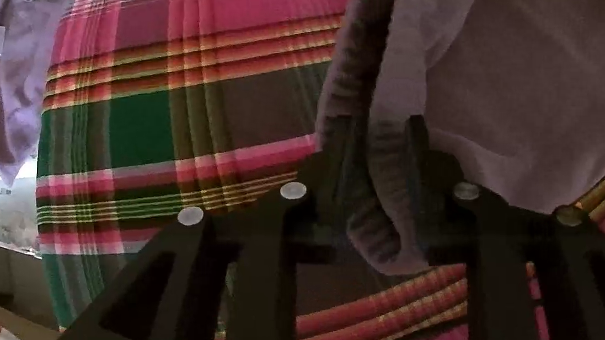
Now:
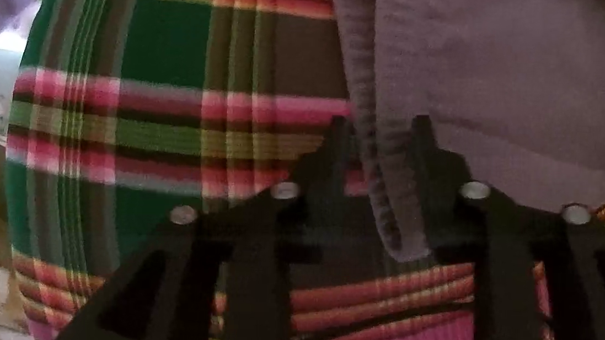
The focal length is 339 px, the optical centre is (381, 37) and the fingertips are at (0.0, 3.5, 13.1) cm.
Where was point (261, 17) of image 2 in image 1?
[208, 88]
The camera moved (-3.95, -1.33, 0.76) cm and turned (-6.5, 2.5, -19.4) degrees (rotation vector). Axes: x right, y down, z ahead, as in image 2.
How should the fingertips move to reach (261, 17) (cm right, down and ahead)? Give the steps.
Match in image 1: (208, 88)
Lens distortion: too large to triangulate
Depth by eye ≈ 13.7 cm
Right of the camera ≈ -5.1 cm
Down from the camera ≈ -0.9 cm
From the fingertips = (right, down, depth) - fingertips = (-5.1, -0.9, 13.7) - (0.0, 3.5, 13.1) = (-5.1, -4.4, 0.6) cm
Would the fingertips close on that exact spot? no
